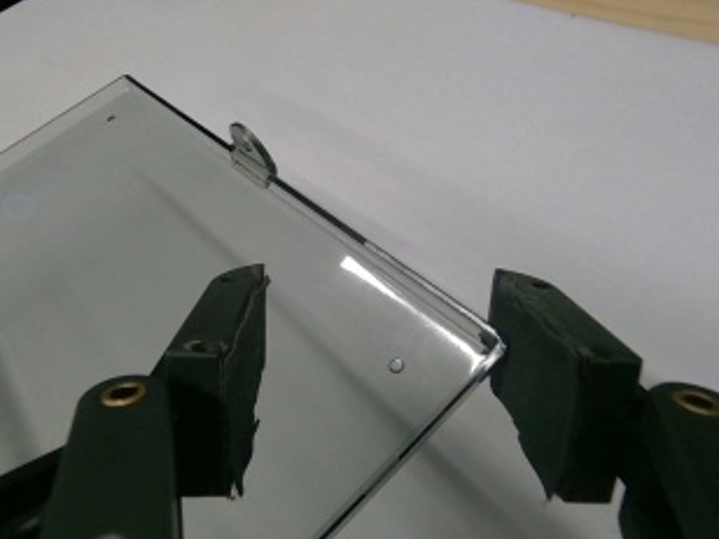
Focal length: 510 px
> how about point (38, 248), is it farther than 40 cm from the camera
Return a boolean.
False
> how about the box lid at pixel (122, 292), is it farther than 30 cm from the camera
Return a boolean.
False
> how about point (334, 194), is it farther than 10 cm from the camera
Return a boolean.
True
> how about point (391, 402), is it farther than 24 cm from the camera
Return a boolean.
False
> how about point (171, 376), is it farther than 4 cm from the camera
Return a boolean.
True
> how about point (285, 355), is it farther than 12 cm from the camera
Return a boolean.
True
